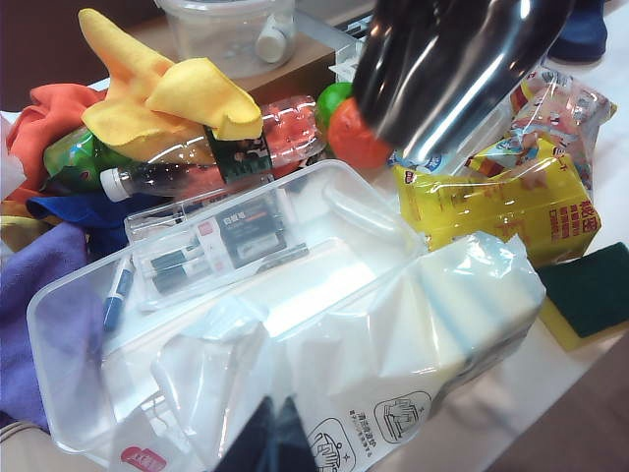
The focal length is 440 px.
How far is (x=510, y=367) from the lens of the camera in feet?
1.259

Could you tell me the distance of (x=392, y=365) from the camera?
0.921ft

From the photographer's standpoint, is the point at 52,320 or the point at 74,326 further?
the point at 74,326

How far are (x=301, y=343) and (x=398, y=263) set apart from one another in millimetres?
187

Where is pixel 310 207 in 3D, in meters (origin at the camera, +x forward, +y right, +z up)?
(0.504, -0.014, 0.033)

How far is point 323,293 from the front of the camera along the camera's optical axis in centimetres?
44.3

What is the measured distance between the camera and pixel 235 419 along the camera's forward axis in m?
0.255

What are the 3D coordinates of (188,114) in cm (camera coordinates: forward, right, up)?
(43.4, -13.0, 11.9)

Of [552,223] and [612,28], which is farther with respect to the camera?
[612,28]

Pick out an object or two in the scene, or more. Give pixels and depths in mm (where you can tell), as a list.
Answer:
- transparent plastic box (69,305)
- crumpled plastic bag (394,344): 285 mm

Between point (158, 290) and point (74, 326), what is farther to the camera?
point (158, 290)

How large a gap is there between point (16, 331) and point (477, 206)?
0.415 meters

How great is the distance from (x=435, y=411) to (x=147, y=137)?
36.6 cm

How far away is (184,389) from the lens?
26.1 cm

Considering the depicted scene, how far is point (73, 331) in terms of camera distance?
15.51 inches

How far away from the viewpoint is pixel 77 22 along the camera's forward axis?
0.588m

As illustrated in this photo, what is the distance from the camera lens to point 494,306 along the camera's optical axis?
0.299 meters

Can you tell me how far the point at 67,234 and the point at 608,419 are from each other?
0.899 m
